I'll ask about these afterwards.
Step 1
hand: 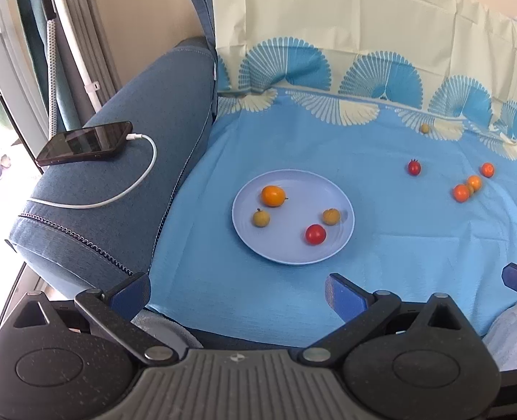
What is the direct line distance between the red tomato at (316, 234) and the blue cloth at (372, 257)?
Around 97 millimeters.

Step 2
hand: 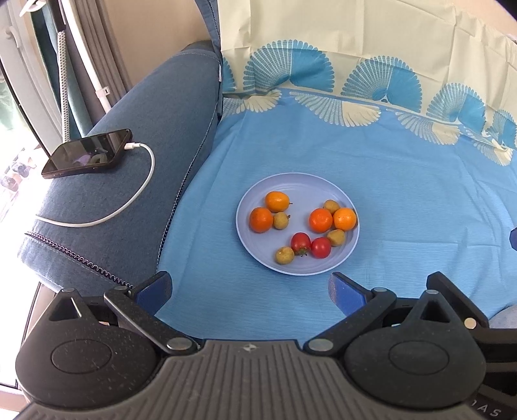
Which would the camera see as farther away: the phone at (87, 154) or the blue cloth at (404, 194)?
The blue cloth.

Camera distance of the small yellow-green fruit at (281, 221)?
Around 357 millimeters.

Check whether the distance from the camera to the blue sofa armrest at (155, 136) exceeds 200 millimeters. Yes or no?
Yes.

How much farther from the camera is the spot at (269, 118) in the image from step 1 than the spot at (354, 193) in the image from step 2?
205 millimeters.

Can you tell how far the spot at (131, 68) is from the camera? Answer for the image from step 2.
Around 753 millimeters.

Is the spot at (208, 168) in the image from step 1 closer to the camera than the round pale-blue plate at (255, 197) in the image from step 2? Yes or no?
No.

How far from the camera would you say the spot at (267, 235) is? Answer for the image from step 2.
Around 359 millimeters.

